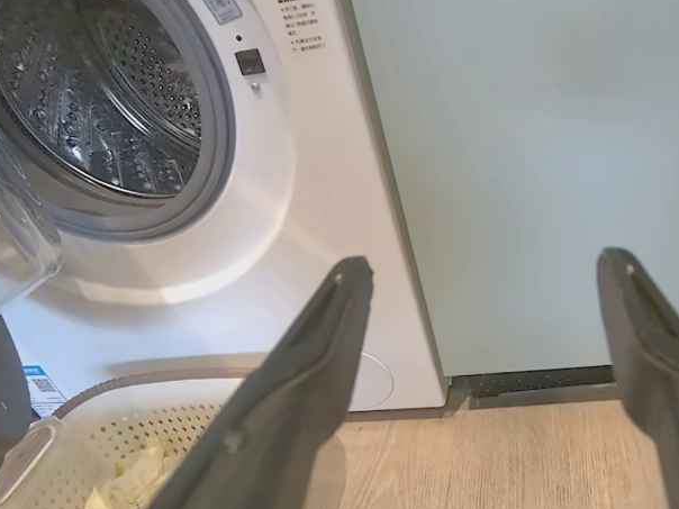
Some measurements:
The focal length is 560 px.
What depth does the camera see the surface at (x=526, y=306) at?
Around 58.7 centimetres.
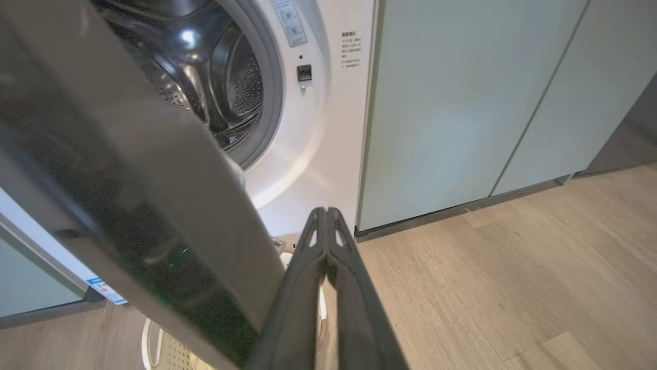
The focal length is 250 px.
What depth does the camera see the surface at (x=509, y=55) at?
Around 43.3 centimetres.
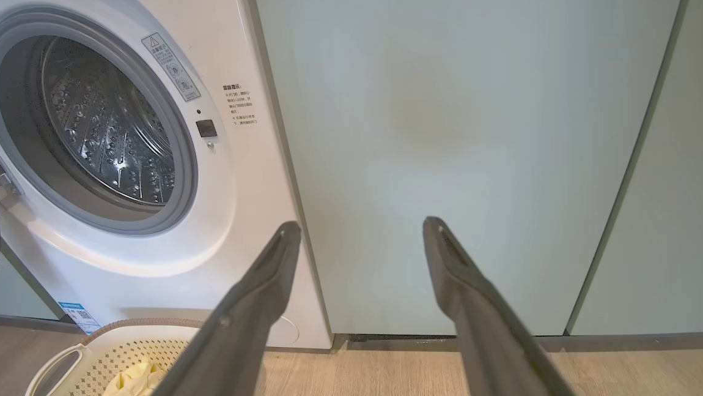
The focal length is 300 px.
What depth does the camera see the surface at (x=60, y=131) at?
Around 49.6 centimetres.
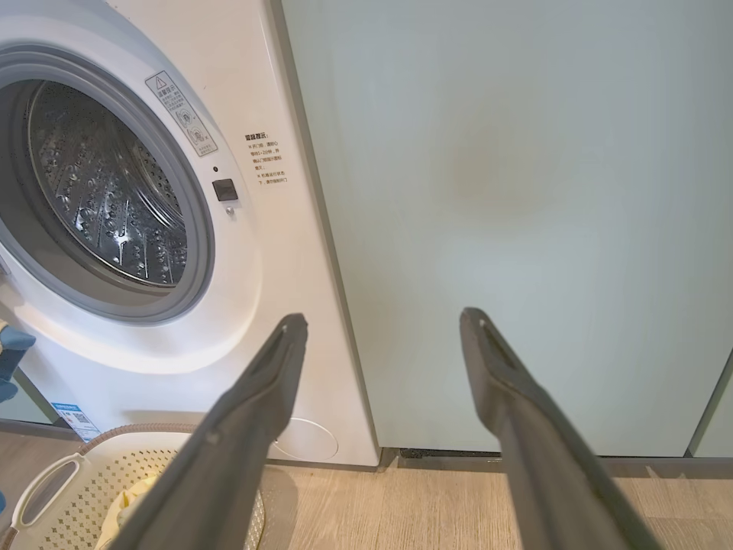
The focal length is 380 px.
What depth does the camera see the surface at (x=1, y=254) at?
Around 51.8 centimetres.
